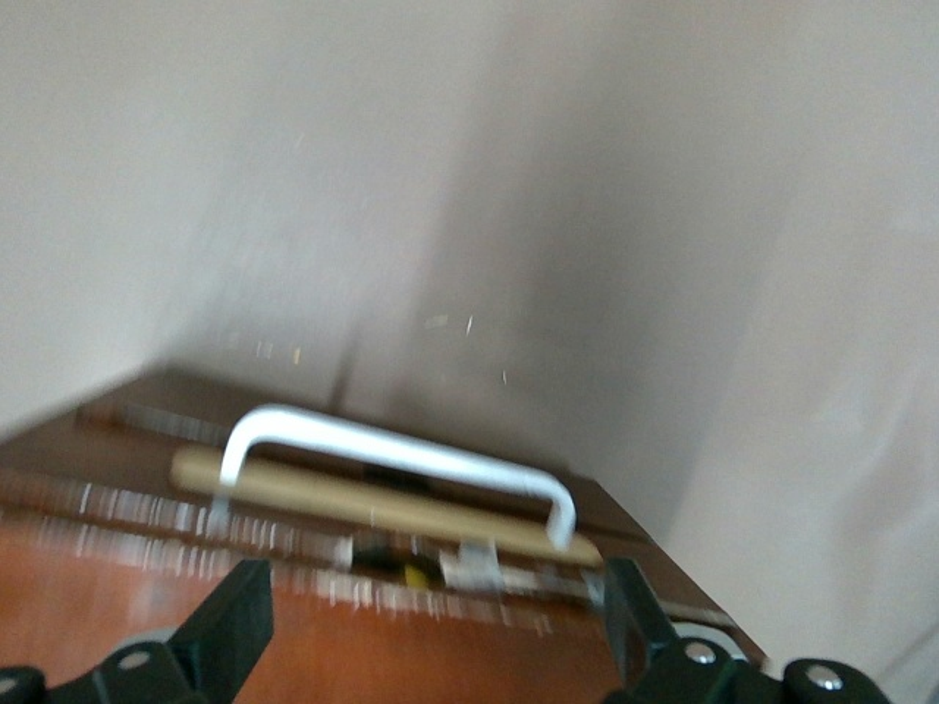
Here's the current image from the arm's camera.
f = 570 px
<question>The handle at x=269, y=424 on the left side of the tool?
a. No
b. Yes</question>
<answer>b</answer>
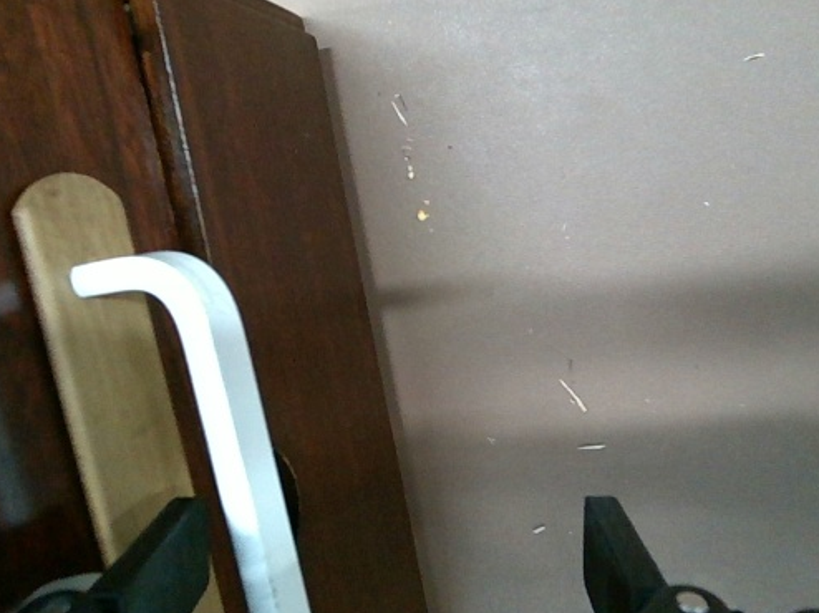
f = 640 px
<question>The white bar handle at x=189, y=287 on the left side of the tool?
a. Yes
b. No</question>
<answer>a</answer>
